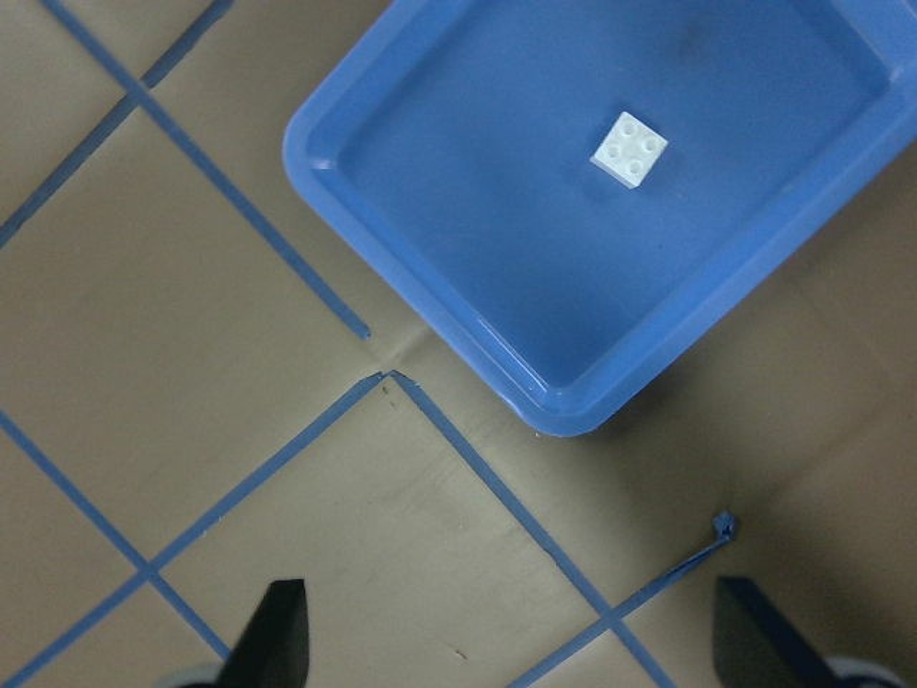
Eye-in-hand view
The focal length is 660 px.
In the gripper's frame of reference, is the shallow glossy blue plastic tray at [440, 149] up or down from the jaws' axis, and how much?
Up by 152 millimeters
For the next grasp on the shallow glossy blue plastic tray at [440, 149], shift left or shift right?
Left
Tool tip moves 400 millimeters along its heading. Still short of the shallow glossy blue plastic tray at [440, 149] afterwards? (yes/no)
No
